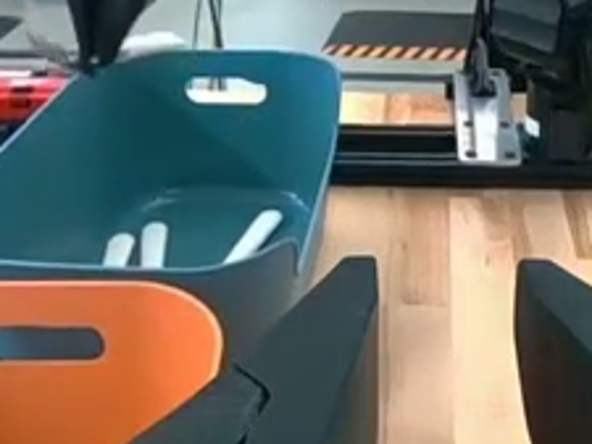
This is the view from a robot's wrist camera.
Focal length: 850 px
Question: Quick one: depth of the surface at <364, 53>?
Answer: About 309.0cm

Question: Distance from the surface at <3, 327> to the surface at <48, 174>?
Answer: About 17.0cm

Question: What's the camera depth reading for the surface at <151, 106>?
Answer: About 64.5cm

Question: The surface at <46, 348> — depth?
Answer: About 41.2cm

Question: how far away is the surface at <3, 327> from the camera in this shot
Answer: About 41.3cm

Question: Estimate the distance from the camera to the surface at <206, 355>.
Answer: About 36.1cm

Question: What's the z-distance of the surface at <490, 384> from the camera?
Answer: About 48.9cm

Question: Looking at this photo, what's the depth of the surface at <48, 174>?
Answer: About 56.1cm

